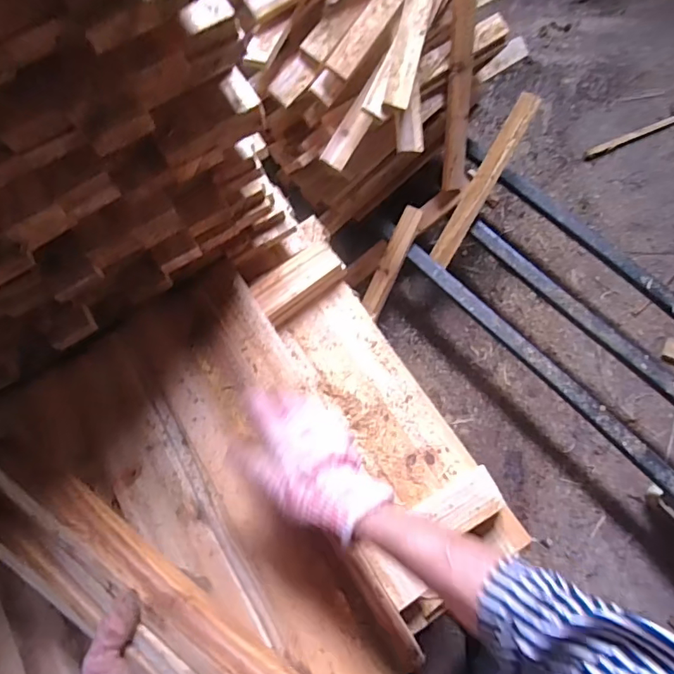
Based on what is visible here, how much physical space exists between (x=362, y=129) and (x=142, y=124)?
69.2 centimetres

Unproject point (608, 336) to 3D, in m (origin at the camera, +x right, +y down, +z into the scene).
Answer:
(0.626, -0.001, 1.138)

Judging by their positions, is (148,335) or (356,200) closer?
(148,335)

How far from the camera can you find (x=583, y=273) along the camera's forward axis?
54.44 inches

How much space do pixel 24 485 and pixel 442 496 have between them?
1.480ft

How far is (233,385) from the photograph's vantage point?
60.8 centimetres

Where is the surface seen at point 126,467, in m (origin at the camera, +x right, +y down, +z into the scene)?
(-0.249, 0.154, 0.591)

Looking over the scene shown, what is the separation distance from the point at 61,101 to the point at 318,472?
0.368m

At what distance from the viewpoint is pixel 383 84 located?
988mm

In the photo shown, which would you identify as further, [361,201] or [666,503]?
[361,201]

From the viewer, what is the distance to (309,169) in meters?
1.238

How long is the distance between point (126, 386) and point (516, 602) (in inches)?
19.37

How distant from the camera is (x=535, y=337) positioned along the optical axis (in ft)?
4.378

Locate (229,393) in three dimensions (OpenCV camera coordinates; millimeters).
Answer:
(-131, 69, 606)

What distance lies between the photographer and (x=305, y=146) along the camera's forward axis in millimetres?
1108

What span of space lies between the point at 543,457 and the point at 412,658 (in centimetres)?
85.7

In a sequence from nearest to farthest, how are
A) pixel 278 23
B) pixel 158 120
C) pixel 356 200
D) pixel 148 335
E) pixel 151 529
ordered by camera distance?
pixel 158 120
pixel 151 529
pixel 148 335
pixel 278 23
pixel 356 200

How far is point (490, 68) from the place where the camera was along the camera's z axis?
1.268 m

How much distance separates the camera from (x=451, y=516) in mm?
571

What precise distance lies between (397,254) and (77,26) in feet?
3.206

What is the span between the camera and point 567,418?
1256 millimetres

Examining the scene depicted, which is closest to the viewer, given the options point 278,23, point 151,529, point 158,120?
point 158,120

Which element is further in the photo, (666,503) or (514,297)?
(514,297)
